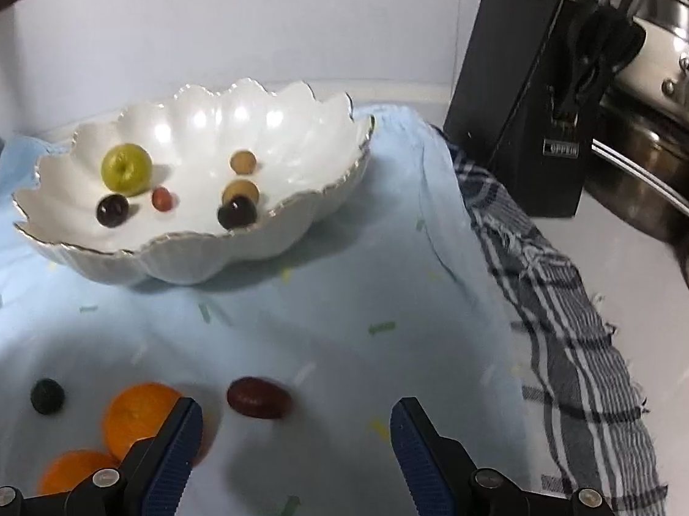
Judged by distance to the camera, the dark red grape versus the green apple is closer.
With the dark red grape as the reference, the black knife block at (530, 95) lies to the right in the picture.
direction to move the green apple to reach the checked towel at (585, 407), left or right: right
